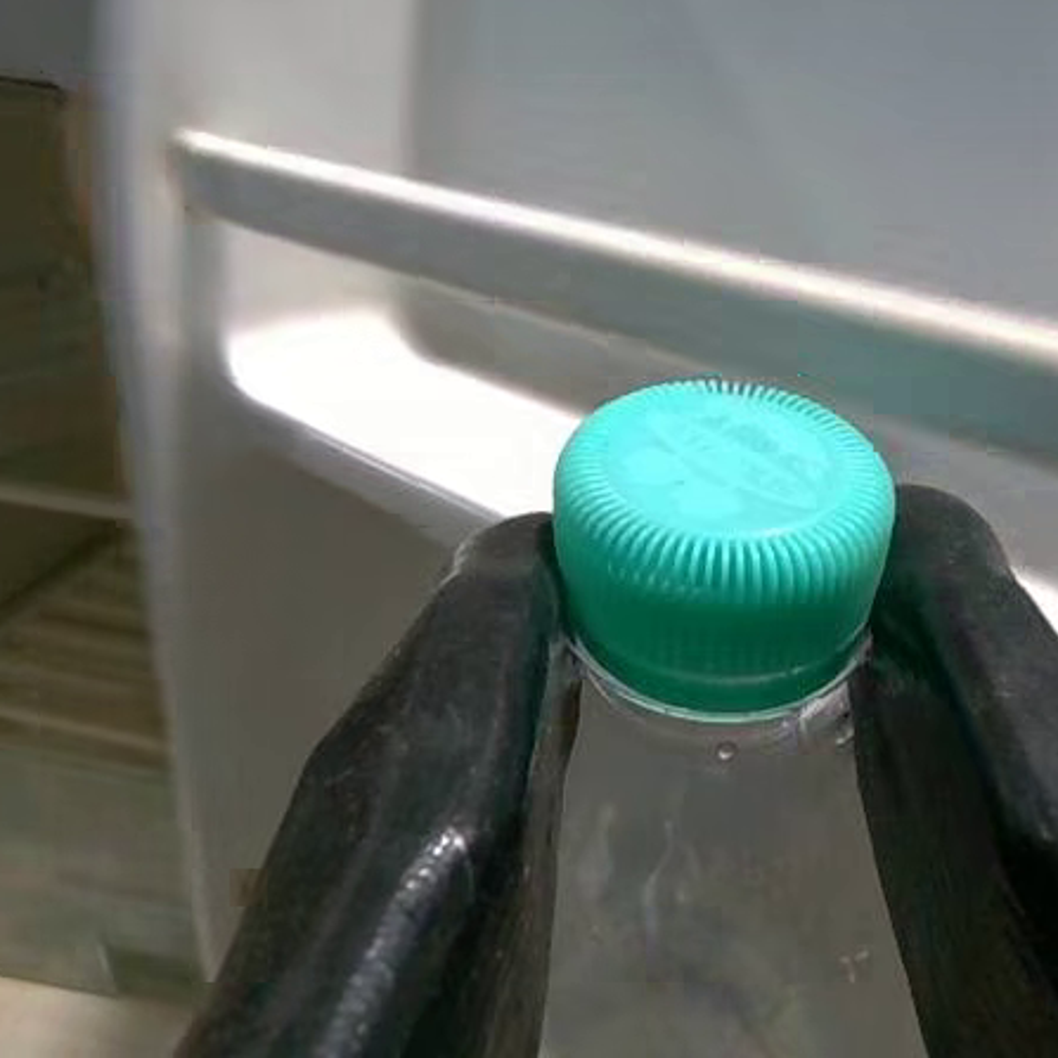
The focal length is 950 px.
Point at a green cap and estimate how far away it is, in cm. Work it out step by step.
Location: (723, 524)
Opposite edges: (557, 546), (886, 546)
Size in pixels = 886 - 557 = 329 px
Real size ≈ 2.7 cm
Depth = focal length × real size / size in pixels = 950 × 2.7 / 329 = 7.8 cm
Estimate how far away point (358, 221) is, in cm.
15.8
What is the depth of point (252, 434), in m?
0.19
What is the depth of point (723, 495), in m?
0.08
